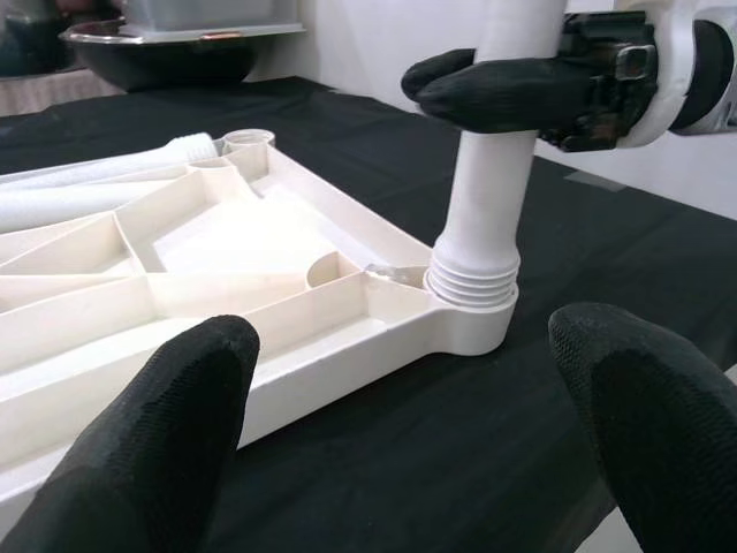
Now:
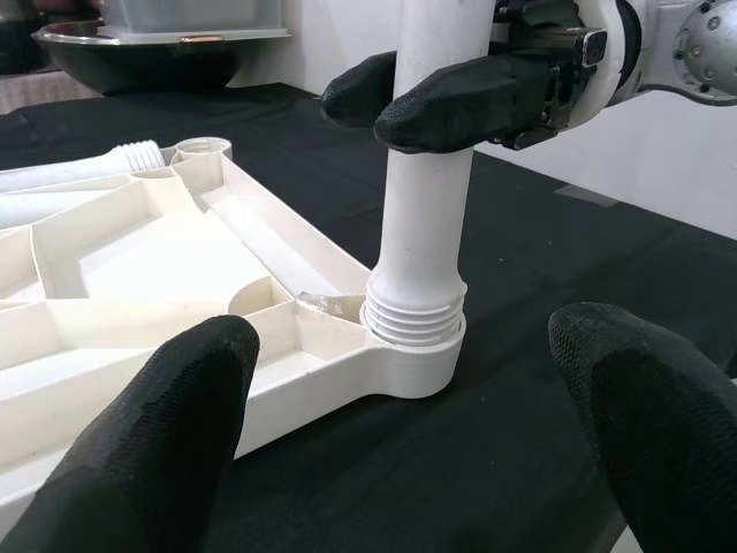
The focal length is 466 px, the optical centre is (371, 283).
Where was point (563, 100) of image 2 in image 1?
moved
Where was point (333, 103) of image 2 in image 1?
moved
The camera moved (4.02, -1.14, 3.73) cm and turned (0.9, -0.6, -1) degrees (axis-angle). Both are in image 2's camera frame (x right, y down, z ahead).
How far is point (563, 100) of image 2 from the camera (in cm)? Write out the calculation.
Match in image 1: it moved, so can't triangulate
Depth by eye ≈ 19.2 cm
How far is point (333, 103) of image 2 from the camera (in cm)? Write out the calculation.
Match in image 1: it moved, so can't triangulate
Depth by eye ≈ 20.3 cm
